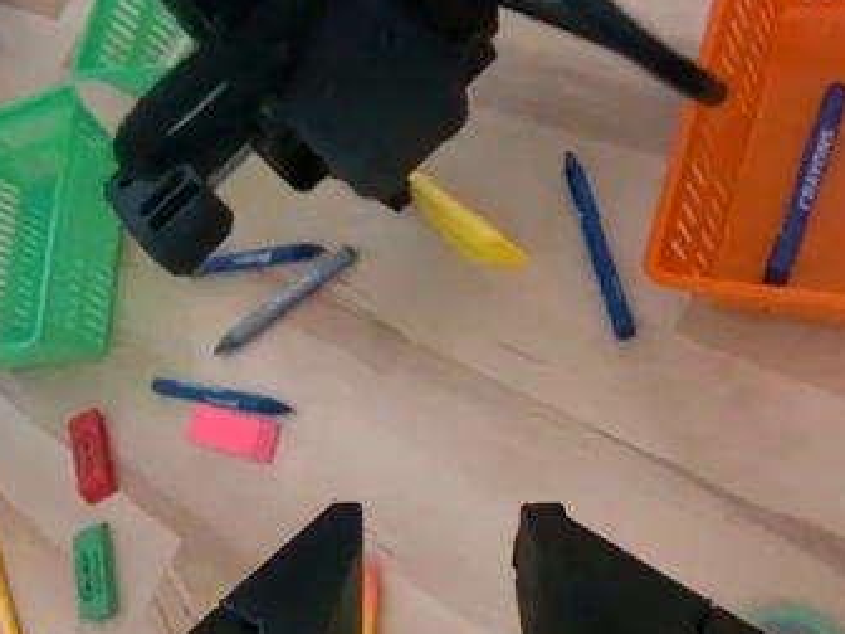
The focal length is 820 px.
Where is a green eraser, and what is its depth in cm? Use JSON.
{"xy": [94, 549], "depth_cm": 42.4}
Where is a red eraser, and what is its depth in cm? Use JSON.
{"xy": [89, 428], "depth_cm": 44.6}
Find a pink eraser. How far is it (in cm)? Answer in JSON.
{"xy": [235, 431], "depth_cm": 40.0}
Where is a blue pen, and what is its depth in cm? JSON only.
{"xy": [582, 192], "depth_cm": 34.3}
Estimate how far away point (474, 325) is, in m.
0.36
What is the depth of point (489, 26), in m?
0.25
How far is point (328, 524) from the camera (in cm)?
9.9
